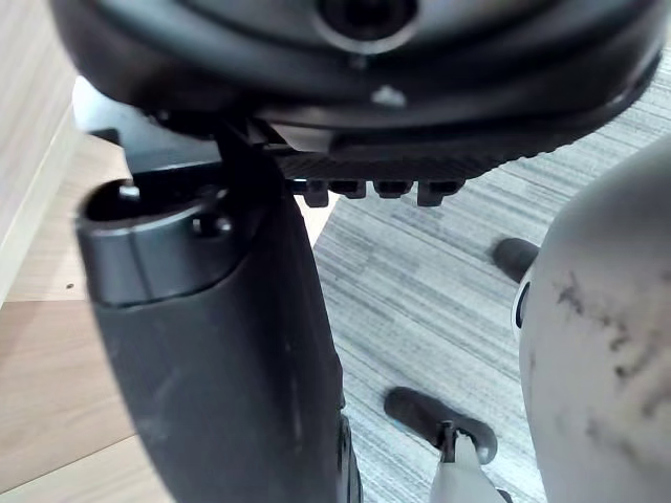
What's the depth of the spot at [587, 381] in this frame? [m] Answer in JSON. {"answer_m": 0.134}
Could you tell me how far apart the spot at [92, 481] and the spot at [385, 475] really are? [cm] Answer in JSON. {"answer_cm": 45.3}
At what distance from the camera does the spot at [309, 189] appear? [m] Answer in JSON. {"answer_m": 0.101}
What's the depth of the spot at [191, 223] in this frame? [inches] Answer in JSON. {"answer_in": 1.8}
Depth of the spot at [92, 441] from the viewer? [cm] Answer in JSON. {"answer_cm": 39.9}
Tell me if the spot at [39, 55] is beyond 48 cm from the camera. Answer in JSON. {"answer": false}
